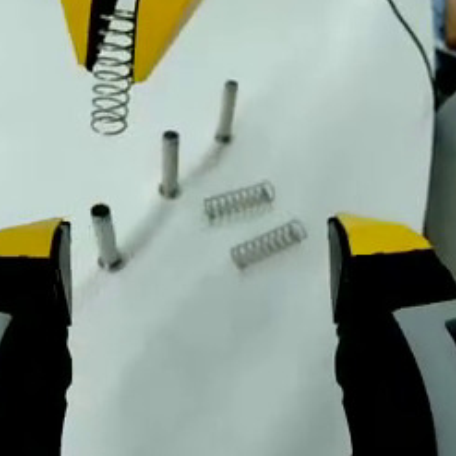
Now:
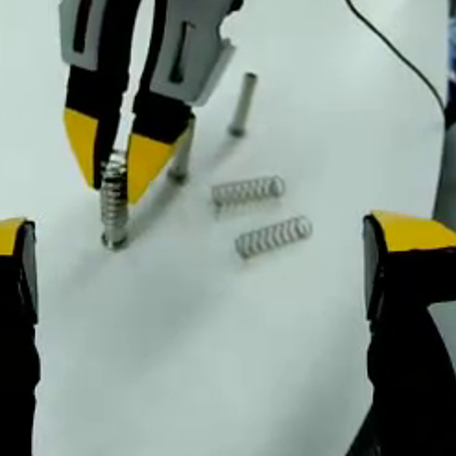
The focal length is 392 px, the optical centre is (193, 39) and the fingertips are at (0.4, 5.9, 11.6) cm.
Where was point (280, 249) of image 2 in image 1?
[275, 255]
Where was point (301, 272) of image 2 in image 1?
[298, 276]
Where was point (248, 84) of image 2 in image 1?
[230, 90]
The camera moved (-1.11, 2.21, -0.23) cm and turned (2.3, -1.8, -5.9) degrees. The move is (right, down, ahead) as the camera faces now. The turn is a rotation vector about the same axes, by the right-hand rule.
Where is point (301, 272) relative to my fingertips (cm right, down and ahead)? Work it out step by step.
Same point in image 1: (298, 276)
Lens distortion: too large to triangulate
Depth by eye: about 21.5 cm
Right of the camera: about 7.0 cm
Down from the camera: about 15.1 cm
Offset = (right, down, depth) - fingertips = (7.0, 15.1, 21.5) - (0.4, 5.9, 11.6) = (6.6, 9.2, 9.9) cm
Would closing now pinch that exact spot? no
